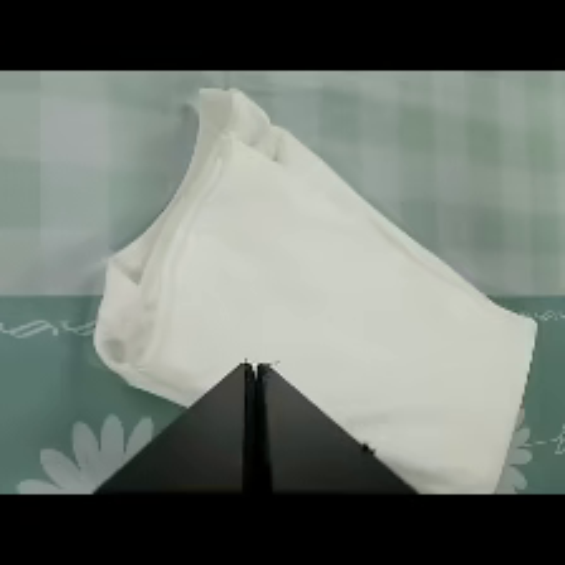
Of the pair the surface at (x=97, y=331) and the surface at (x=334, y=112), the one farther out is the surface at (x=334, y=112).
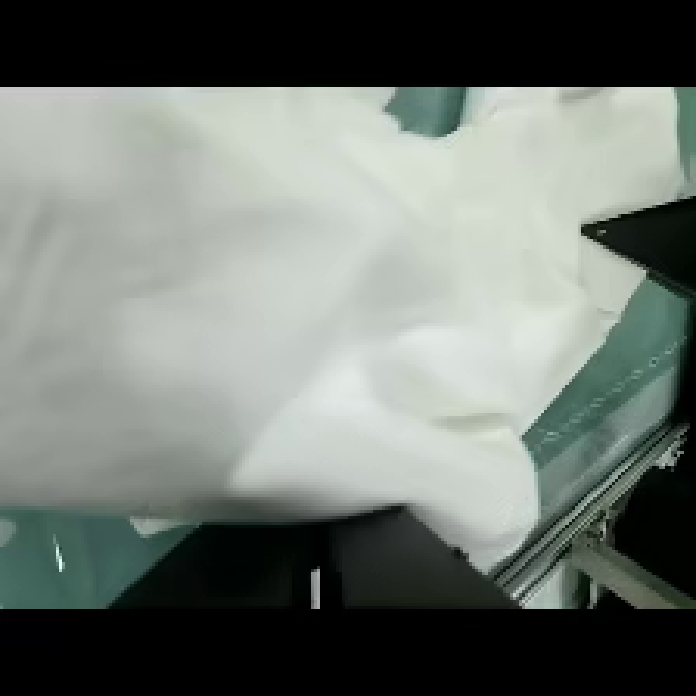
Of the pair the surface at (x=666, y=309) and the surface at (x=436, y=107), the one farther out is the surface at (x=666, y=309).
